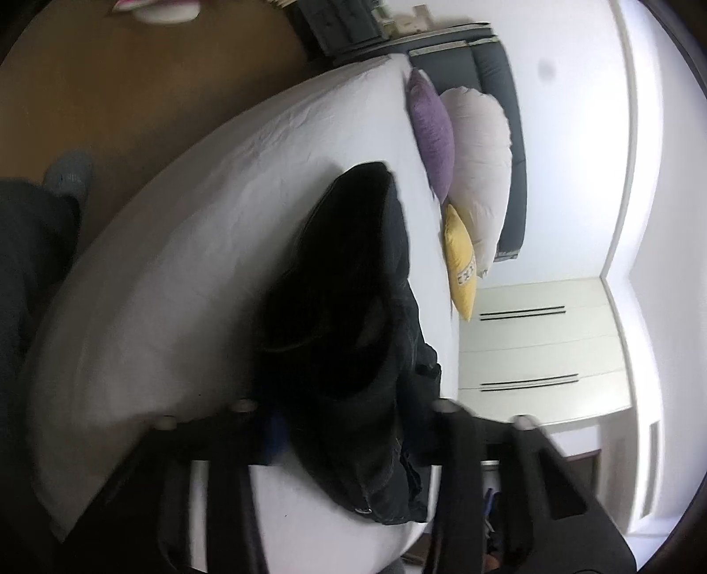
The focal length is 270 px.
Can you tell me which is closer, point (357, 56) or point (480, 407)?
point (357, 56)

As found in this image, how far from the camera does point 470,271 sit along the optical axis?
1246mm

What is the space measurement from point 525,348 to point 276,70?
11.280 ft

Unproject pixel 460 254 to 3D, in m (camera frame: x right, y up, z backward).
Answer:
(0.540, 0.168, -1.229)

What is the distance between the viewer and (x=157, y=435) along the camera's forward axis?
6.1cm

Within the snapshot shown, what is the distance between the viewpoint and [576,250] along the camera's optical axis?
6.614ft

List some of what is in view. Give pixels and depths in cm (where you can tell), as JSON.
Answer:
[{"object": "folded black denim pants", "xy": [354, 309], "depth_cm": 12.1}, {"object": "white-sheeted bed", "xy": [199, 265]}, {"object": "purple cushion", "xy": [431, 137], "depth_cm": 82.5}]

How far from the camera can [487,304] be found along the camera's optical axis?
2999mm

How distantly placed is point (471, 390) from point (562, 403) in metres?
1.231

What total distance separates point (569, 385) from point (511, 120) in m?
2.911

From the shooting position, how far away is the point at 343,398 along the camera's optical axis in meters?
0.092

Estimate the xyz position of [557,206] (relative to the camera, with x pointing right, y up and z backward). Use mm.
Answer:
(1787, 705, -1749)

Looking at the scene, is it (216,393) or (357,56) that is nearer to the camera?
(216,393)

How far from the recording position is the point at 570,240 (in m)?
1.956

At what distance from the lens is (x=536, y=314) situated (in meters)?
2.680

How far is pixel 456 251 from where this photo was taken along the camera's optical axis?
3.988ft

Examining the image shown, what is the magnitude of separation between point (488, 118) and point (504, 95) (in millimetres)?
389
